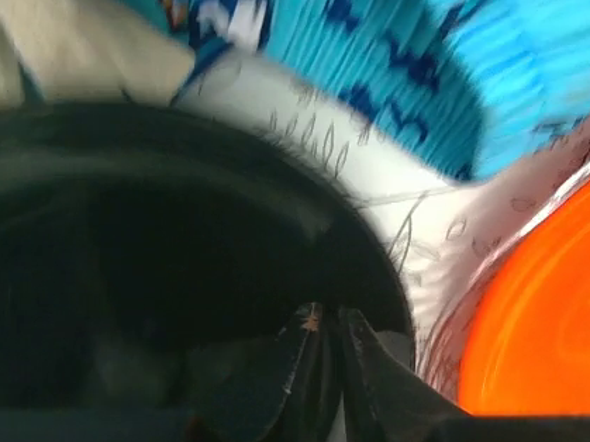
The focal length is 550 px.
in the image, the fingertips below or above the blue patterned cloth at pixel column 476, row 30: below
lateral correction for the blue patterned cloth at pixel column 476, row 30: 2.3 centimeters right
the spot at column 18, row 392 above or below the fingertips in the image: below
